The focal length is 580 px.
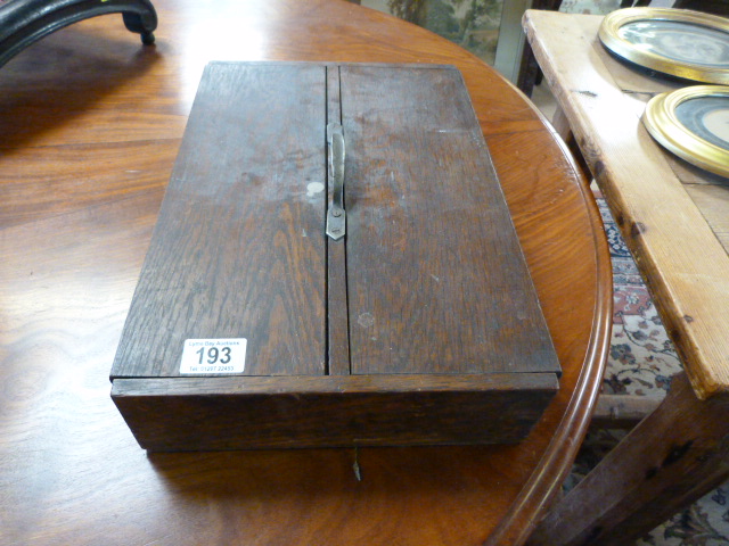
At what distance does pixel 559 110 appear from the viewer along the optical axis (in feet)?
4.13

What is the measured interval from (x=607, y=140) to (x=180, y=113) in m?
0.67

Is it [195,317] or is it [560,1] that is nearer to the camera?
[195,317]

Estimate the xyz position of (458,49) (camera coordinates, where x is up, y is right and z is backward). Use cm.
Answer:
(45, 19, -116)

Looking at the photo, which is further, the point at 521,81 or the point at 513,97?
the point at 521,81

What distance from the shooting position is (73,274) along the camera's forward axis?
0.69 metres

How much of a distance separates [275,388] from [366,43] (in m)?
0.85

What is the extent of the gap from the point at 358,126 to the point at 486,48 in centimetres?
183

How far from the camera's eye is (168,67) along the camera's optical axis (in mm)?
1048

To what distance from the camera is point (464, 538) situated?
0.51m

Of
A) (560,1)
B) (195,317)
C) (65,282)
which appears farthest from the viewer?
(560,1)

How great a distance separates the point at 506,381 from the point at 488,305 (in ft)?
0.29

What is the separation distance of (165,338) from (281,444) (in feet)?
0.49

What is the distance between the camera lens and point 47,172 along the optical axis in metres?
0.82

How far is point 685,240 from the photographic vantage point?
27.0 inches

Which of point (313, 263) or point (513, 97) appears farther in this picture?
point (513, 97)

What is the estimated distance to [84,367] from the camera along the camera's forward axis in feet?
1.96

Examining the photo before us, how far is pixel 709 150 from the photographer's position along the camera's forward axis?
2.52 ft

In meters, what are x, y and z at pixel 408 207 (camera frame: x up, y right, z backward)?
(0.07, 0.05, -0.66)

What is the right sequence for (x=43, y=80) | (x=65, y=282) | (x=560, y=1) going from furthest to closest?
(x=560, y=1), (x=43, y=80), (x=65, y=282)

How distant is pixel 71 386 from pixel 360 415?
301 millimetres

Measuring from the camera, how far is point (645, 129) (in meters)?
0.87

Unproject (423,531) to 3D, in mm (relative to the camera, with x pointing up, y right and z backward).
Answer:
(-229, 52, -510)
